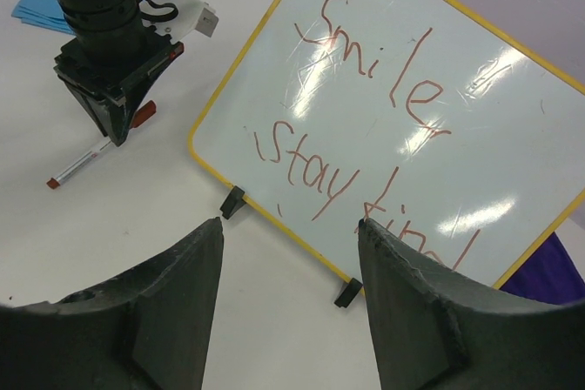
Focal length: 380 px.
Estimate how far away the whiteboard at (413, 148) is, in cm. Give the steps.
Actual span ≈ 34.6 cm
Edges: (250, 39), (546, 237)
Span in the image = √((546 − 250)² + (237 − 39)²) = 356 px
Depth = focal length × actual span ÷ span in the image = 380 × 34.6 ÷ 356 = 36.9 cm
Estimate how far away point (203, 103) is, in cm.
50.9
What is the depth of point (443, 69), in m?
0.351
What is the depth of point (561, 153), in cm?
33.7
